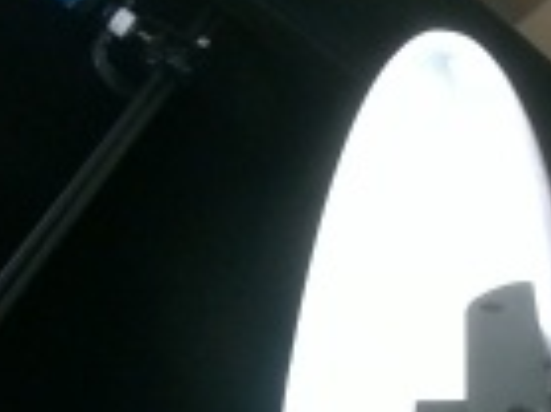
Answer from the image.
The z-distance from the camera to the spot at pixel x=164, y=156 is 149.5 cm.
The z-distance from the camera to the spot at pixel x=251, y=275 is 148.0 cm.
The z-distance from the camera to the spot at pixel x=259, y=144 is 155.2 cm.
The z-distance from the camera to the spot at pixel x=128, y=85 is 152.1 cm.
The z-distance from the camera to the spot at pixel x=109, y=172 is 144.6 cm.
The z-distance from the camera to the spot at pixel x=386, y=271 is 21.3 cm.
